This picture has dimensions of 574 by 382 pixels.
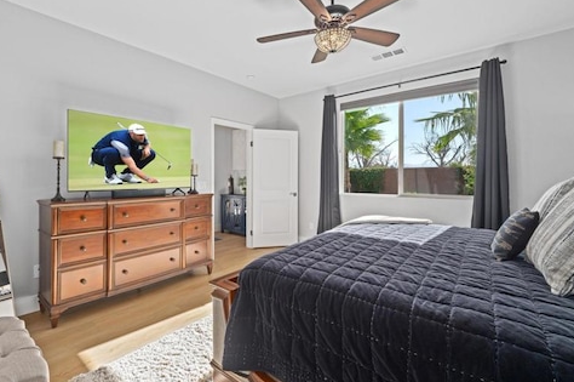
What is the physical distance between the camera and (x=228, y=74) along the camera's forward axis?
13.4ft

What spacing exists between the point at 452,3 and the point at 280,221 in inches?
143

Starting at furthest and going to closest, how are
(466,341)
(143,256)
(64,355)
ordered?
(143,256), (64,355), (466,341)

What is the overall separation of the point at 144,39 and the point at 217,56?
2.77ft

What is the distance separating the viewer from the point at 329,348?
1.17 m

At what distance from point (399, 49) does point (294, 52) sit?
1.21 meters

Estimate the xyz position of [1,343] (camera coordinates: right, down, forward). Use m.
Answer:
(-1.20, 0.64, 1.14)

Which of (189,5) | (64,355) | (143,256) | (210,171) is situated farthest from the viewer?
(210,171)

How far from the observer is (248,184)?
15.7ft

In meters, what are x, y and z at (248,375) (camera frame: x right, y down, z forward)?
(-0.19, 0.88, 1.43)

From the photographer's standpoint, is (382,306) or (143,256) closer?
(382,306)

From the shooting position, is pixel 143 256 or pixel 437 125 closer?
pixel 143 256

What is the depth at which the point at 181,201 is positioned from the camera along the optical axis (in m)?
3.17

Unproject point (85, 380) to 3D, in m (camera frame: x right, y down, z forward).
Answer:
(-1.22, 1.12, 1.70)

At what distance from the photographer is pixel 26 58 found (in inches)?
91.6

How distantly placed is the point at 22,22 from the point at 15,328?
2.60 metres

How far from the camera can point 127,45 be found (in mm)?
3026

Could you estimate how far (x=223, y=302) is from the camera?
1.54 meters

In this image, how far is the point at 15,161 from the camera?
7.61 ft

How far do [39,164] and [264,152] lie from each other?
3.06 meters

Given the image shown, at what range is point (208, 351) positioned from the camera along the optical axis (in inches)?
81.0

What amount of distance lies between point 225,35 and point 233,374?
2.96 metres

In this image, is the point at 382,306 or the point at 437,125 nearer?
the point at 382,306
